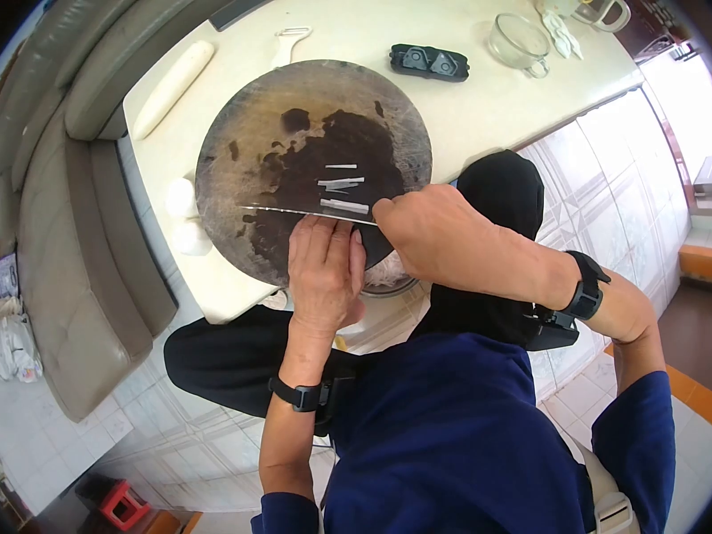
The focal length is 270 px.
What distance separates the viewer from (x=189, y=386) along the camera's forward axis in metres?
0.320

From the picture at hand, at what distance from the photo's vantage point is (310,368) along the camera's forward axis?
0.984 feet

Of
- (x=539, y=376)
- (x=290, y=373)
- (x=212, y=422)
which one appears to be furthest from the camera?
(x=212, y=422)

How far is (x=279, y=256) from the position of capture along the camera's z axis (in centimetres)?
32.6

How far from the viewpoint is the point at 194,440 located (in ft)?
3.293

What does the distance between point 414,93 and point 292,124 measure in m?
0.179

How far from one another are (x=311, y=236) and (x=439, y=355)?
233 mm

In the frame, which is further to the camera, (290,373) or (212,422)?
(212,422)

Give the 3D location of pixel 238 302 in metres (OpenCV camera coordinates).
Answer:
(-0.175, 0.051, 0.380)

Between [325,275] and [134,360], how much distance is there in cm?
71.1

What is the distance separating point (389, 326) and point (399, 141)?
2.095 ft

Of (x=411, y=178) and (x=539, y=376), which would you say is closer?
(x=411, y=178)

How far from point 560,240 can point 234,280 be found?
1004 mm

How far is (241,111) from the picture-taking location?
31.0 cm

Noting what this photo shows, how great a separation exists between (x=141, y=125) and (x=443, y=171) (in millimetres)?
524

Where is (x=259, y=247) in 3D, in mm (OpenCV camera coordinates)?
(-120, -25, 325)

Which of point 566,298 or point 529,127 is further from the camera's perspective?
point 529,127

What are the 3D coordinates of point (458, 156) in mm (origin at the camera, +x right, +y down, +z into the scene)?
(138, -151, 331)

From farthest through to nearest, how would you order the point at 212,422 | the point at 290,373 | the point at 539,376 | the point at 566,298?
the point at 212,422 > the point at 539,376 > the point at 290,373 > the point at 566,298

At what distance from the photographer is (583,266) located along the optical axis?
0.172m

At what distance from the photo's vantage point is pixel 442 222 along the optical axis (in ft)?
0.628

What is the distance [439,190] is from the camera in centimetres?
20.5

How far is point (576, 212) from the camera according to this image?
75.2 cm
